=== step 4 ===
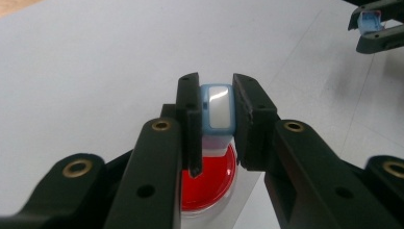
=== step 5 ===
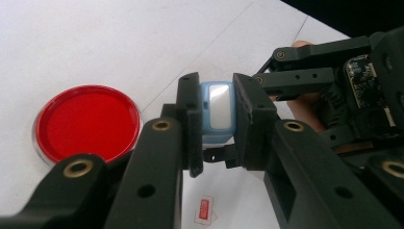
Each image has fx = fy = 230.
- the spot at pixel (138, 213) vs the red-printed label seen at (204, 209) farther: The red-printed label seen at (204, 209).
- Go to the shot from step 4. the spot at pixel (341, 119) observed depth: 9.4 in.
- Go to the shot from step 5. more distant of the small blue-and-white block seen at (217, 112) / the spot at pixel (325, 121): The spot at pixel (325, 121).
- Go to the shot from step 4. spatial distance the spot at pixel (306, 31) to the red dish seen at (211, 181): 10.4 in.
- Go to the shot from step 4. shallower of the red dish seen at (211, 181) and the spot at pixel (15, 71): The red dish seen at (211, 181).
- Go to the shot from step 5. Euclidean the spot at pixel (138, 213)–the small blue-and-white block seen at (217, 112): 2.5 in.
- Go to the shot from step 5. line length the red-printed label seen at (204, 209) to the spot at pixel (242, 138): 4.2 in.
